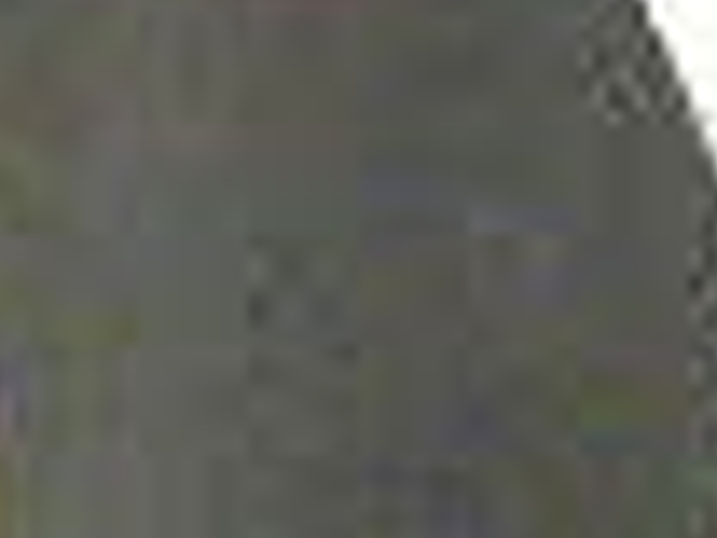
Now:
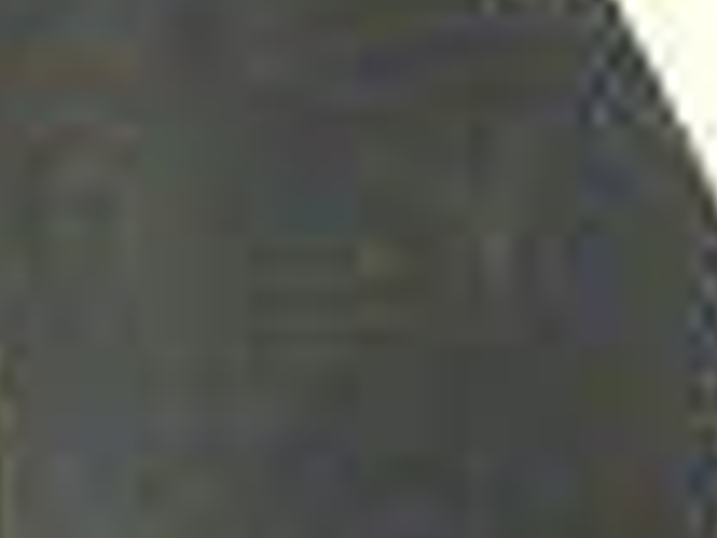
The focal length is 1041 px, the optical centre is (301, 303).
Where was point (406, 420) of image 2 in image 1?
[427, 435]
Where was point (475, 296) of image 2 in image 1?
[500, 317]
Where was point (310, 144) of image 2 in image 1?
[348, 162]
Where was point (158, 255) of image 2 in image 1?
[198, 262]
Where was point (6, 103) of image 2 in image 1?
[60, 108]
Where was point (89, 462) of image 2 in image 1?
[121, 460]
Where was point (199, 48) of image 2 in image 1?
[247, 63]
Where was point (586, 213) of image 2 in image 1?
[611, 241]
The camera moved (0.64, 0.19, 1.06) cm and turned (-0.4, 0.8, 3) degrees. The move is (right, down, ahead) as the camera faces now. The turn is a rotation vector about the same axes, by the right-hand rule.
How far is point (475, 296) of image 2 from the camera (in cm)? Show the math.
In image 1: (500, 317)
Lens distortion: small
Corrected for the turn = (500, 317) rotated by (0.4, -0.8, -3) degrees = (485, 300)
Disparity in x = 485 - 475 = 10 px
Pixels from centre = 485 - 301 = 184 px
Depth = (focal length * move right - pixels from centre * move ahead) / disparity = (1041 * 0.64 - 184 * 1.06) / 10 = (666.24 - 195.04) / 10 = 471.2 / 10 = 47.1 cm
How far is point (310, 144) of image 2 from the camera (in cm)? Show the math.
In image 1: (348, 162)
Lens distortion: small
Corrected for the turn = (348, 162) rotated by (0.4, -0.8, -3) degrees = (326, 153)
Disparity in x = 326 - 310 = 16 px
Pixels from centre = 326 - 301 = 25 px
Depth = (focal length * move right - pixels from centre * move ahead) / disparity = (1041 * 0.64 - 25 * 1.06) / 16 = (666.24 - 26.5) / 16 = 639.74 / 16 = 40.0 cm
